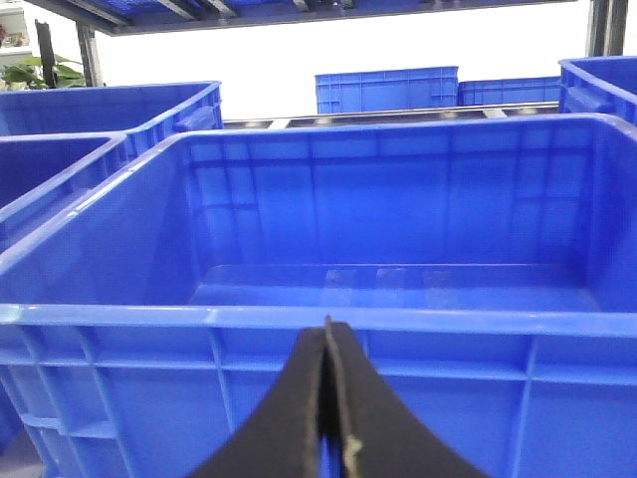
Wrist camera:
**Range to the surface at column 55, row 366?**
~9.7 inches

**Point to an empty box.**
column 299, row 319

**How far is the surface at column 421, row 195 from where the picture was taken?**
~19.9 inches

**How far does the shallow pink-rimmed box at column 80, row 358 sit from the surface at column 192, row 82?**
not in frame

